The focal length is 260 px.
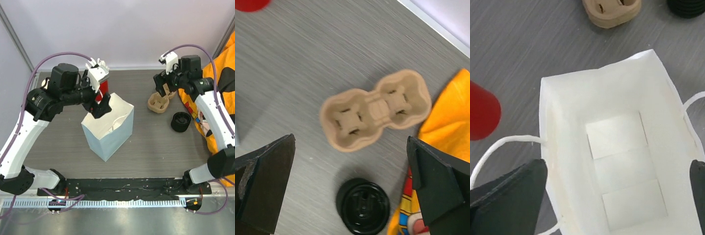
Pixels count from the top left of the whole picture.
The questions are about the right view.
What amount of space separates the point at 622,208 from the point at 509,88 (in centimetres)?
32.6

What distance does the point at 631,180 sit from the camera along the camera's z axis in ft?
1.595

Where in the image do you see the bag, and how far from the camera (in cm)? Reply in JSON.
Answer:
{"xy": [559, 124], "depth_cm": 31.5}

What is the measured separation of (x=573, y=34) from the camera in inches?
22.32

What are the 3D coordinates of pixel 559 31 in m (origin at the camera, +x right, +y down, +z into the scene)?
(-0.056, -0.181, 0.573)

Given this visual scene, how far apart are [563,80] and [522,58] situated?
13.07 inches

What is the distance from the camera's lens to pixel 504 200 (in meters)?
0.099

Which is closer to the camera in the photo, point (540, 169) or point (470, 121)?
point (540, 169)

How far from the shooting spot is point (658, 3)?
0.559 m

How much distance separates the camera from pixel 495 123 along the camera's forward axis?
1.761 feet

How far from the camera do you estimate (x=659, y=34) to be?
543mm

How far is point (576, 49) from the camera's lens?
0.559 m

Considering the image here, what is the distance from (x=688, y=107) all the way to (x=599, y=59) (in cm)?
20.6

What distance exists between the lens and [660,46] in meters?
0.537

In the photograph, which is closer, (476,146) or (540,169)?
(540,169)

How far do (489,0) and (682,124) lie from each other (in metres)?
0.536

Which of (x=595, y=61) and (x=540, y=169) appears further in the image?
(x=595, y=61)

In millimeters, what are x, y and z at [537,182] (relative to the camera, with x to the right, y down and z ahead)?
(-25, 33, 135)
